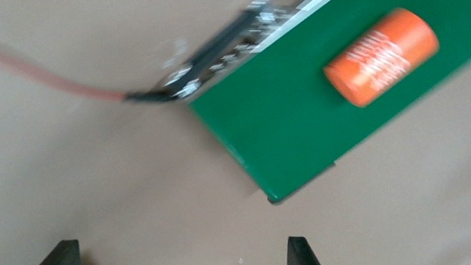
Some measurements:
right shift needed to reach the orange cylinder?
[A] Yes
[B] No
A
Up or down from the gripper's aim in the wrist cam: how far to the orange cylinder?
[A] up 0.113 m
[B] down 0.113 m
A
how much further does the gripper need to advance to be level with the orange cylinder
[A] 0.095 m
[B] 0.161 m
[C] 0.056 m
B
